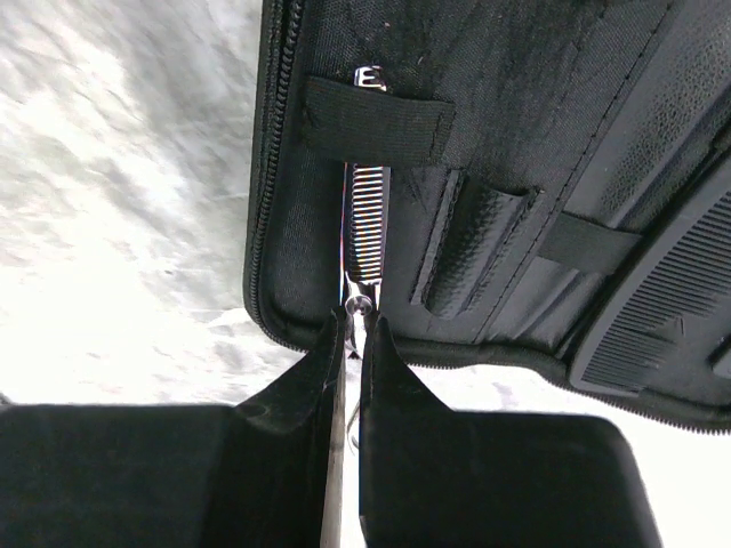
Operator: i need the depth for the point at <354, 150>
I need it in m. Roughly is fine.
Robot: Maybe 0.12 m.
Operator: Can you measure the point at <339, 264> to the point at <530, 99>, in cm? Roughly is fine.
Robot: Around 7 cm.
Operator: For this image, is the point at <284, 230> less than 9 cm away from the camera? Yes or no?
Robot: No
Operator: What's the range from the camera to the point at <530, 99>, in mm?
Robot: That's 111 mm.
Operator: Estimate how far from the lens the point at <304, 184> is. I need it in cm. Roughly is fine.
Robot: It's about 13 cm away.
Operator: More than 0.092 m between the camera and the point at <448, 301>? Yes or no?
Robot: Yes
